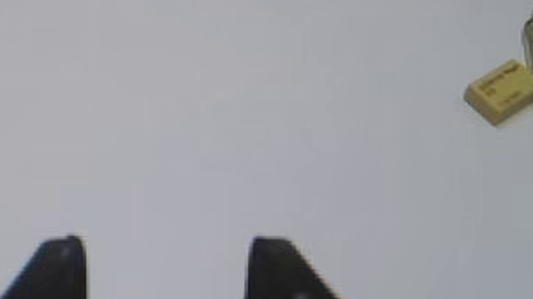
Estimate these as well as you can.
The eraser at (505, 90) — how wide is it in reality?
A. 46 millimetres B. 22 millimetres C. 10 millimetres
B

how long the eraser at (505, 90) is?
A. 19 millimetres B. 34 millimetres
B

